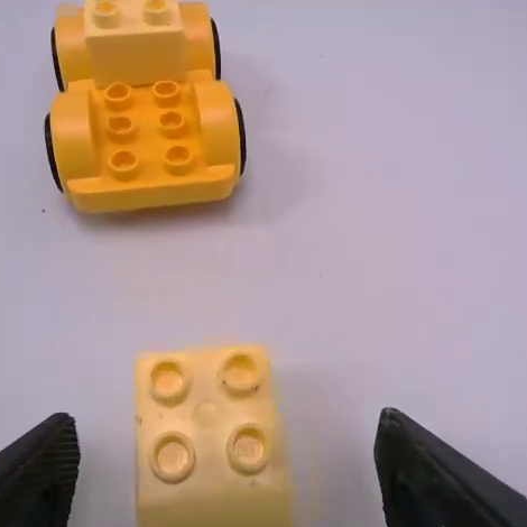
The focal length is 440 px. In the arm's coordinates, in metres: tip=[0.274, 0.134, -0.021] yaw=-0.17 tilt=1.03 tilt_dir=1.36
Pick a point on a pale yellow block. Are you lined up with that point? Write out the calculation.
Pale yellow block: at (137, 51)
Going straight down, the gripper lands at: (225, 435)
Offset right in the image ≈ -0.029 m
Offset up in the image ≈ 0.117 m
Image right, in the arm's axes = (cos(yaw), sin(yaw)) = (cos(-0.17), sin(-0.17)) = (0.986, -0.169)
Image up, in the arm's axes = (-sin(yaw), cos(yaw)) = (0.169, 0.986)
Move = offset right · image right + offset up · image up = -0.029 · (0.986, -0.169) + 0.117 · (0.169, 0.986) = (-0.009, 0.120) m
Target = tip + move = (0.274, 0.134) + (-0.009, 0.120) = (0.265, 0.254) m
Distance to move = √((-0.009)² + 0.120²) = 0.120 m
Lined up (within 0.02 m)? 0.120 ≥ 0.02, so no
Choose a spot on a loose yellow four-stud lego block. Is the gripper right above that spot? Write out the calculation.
Loose yellow four-stud lego block: at (211, 450)
Going straight down, the gripper lands at: (225, 435)
Offset right in the image ≈ -0.002 m
Offset up in the image ≈ -0.003 m
Image right, in the arm's axes = (cos(yaw), sin(yaw)) = (cos(-0.17), sin(-0.17)) = (0.986, -0.169)
Image up, in the arm's axes = (-sin(yaw), cos(yaw)) = (0.169, 0.986)
Move = offset right · image right + offset up · image up = -0.002 · (0.986, -0.169) + (-0.003) · (0.169, 0.986) = (-0.002, -0.003) m
Target = tip + move = (0.274, 0.134) + (-0.002, -0.003) = (0.272, 0.131) m
Distance to move = √((-0.002)² + (-0.003)²) = 0.004 m
Lined up (within 0.02 m)? 0.004 < 0.02, so yes
